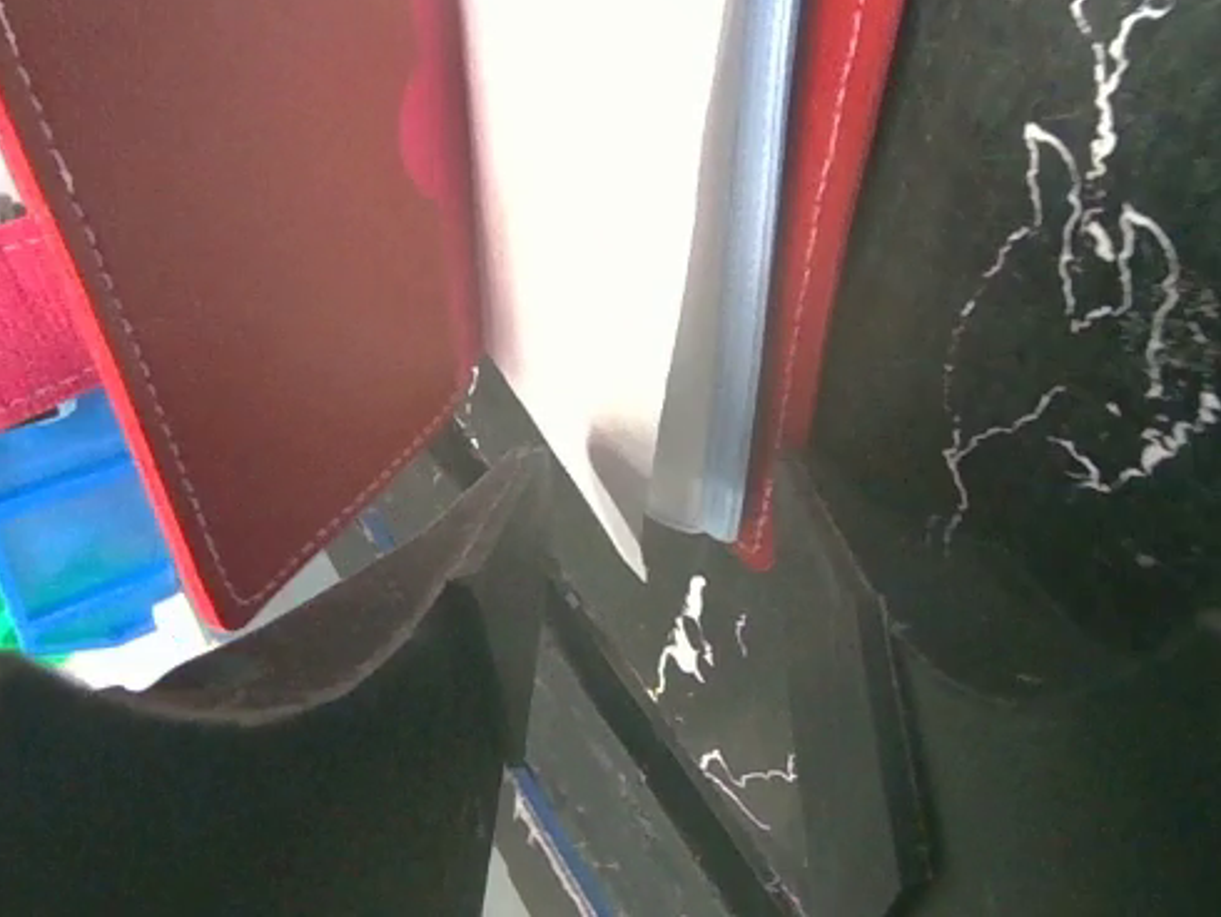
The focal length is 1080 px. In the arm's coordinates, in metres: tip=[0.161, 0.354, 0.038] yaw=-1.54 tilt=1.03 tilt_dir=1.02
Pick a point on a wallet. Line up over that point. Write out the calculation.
Wallet: pixel (228, 13)
Where the gripper would land: (661, 468)
Gap right in the picture ≈ -0.025 m
Gap up in the picture ≈ 0.062 m
Picture right, in the arm's axes = (cos(yaw), sin(yaw)) = (cos(-1.54), sin(-1.54)) = (0.031, -1.000)
Picture up, in the arm's axes = (-sin(yaw), cos(yaw)) = (1.000, 0.031)
Move = gap right × picture right + gap up × picture up = -0.025 × (0.031, -1.000) + 0.062 × (1.000, 0.031) = (0.061, 0.027) m
Target = tip + move = (0.161, 0.354) + (0.061, 0.027) = (0.222, 0.381) m
Length of the move = √(0.061² + 0.027²) = 0.067 m
Lined up to begin with (within 0.02 m)? 0.067 ≥ 0.02, so no
